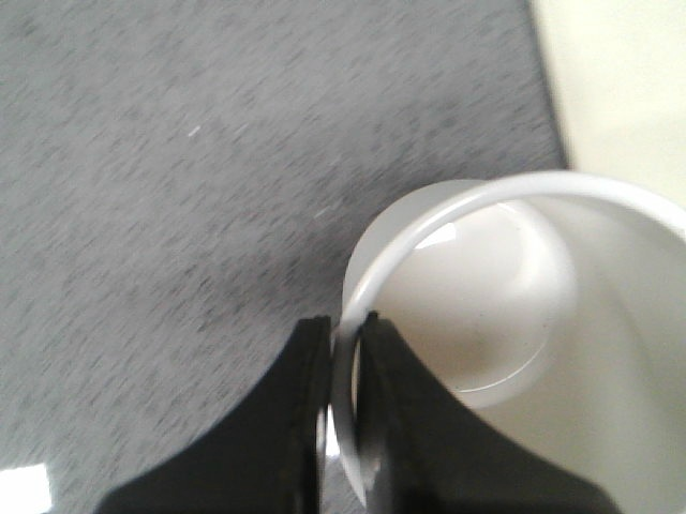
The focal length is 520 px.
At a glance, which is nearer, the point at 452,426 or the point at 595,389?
the point at 452,426

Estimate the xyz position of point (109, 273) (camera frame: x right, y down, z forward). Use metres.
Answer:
(-0.121, 0.021, 0.273)

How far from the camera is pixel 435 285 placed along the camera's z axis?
184mm

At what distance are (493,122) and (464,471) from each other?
223 millimetres

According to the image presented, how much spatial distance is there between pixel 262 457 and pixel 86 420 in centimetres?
24.2

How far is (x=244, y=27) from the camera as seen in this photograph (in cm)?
28.2

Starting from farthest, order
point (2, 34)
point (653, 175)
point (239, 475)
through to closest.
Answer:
point (2, 34) → point (653, 175) → point (239, 475)

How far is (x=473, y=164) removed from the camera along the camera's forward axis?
0.260m

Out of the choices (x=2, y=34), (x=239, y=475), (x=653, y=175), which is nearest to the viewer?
(x=239, y=475)

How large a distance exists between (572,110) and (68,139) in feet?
0.854

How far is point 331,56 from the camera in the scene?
275 mm

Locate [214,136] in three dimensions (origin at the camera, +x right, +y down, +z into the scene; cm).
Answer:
(-6.8, -5.1, 27.6)

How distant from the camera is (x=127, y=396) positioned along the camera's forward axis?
265 millimetres

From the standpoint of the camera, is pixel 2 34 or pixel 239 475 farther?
pixel 2 34

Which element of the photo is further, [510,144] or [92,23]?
[92,23]

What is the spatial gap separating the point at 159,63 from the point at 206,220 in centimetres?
9.0

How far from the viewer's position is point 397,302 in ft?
0.610

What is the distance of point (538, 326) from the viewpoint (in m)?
0.180

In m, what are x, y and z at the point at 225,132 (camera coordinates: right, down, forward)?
(-0.062, -0.053, 0.276)

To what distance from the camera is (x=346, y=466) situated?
0.114 meters

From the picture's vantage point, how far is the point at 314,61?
10.84 inches

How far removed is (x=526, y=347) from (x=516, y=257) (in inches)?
1.24

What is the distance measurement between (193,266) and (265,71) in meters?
0.109
